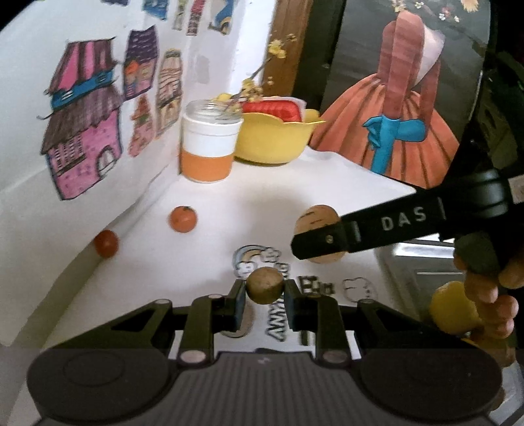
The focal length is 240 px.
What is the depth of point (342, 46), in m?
0.566
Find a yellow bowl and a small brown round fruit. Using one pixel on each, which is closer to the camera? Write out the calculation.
Yellow bowl: at (266, 139), depth ~ 36.7 cm
Small brown round fruit: at (264, 284), depth ~ 15.9 cm
Depths: 15.9 < 36.7
Answer: small brown round fruit
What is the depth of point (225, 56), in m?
0.386
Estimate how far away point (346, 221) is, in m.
0.111
